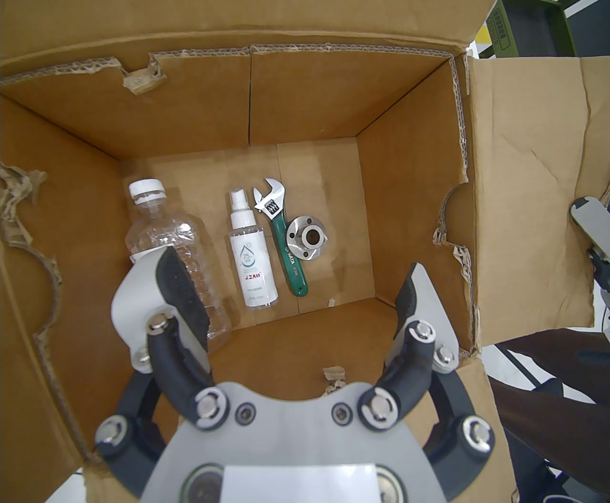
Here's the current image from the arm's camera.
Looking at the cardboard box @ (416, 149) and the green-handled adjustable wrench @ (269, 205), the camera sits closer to the cardboard box.
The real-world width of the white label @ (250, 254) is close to 3.9 centimeters.
